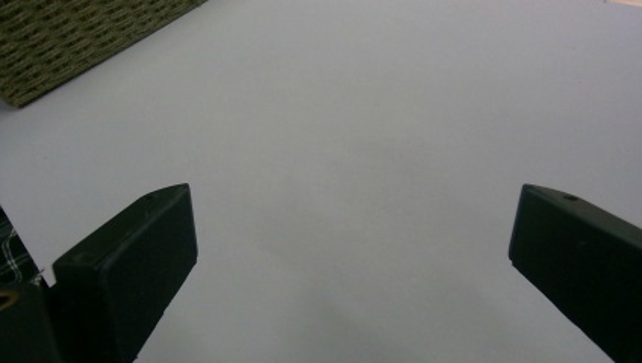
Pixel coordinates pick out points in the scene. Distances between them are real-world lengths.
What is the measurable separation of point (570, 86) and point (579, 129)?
4.7 cm

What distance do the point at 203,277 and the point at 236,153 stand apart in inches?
4.04

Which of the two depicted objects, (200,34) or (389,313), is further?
(200,34)

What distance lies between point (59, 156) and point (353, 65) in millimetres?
281

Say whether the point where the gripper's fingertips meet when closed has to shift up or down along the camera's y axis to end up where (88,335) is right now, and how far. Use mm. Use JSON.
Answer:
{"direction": "down", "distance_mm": 21}

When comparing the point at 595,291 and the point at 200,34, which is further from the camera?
the point at 200,34

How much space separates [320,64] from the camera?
0.322m

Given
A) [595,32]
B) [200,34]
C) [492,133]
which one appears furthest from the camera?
[200,34]

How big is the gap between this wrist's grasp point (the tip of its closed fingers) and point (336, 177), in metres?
0.130

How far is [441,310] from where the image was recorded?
0.597ft

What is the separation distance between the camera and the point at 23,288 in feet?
0.180

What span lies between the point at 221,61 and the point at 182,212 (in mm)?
303

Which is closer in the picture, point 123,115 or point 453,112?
point 453,112

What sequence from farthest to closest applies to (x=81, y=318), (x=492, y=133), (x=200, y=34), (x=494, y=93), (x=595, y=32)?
(x=200, y=34), (x=595, y=32), (x=494, y=93), (x=492, y=133), (x=81, y=318)

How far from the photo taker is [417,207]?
220 mm

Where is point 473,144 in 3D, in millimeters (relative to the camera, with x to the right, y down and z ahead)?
(113, -27, 243)

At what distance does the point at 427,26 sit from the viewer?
33.7 centimetres

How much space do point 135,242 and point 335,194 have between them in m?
0.176

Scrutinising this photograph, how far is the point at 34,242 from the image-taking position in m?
0.243

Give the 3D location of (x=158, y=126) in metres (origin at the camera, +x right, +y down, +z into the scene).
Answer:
(-0.148, -0.050, 0.300)

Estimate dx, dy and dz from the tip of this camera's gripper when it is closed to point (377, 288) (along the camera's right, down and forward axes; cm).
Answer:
(2.5, 5.7, 8.1)

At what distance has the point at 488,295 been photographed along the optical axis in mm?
183

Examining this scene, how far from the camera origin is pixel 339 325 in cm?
18.5

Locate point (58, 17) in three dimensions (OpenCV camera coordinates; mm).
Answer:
(-266, -166, 332)

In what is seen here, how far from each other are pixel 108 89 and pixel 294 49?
0.656 ft

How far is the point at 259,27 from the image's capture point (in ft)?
1.232

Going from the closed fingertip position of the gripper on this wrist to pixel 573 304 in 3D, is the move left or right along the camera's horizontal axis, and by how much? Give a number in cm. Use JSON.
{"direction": "right", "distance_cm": 5.0}
